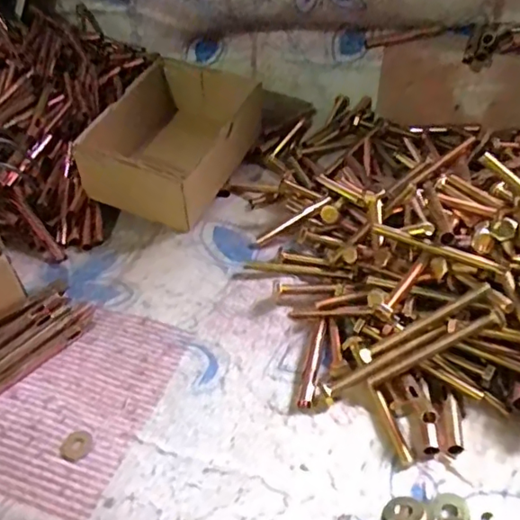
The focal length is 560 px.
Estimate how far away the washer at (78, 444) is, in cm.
40.4
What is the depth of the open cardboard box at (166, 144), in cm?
61.8
